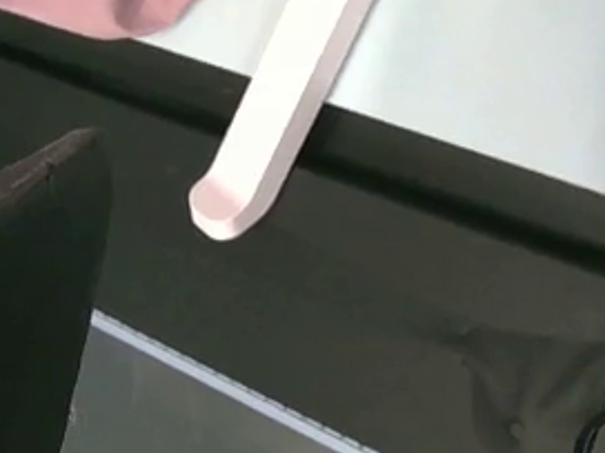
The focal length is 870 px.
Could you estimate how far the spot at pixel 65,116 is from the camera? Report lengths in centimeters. 50.2 cm
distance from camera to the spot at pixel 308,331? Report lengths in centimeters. 44.4 cm
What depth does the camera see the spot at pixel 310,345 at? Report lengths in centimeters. 44.4 cm
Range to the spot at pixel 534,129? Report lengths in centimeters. 38.0 cm
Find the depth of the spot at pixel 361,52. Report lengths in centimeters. 41.2 cm
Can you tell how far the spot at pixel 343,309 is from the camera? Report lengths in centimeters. 43.3 cm
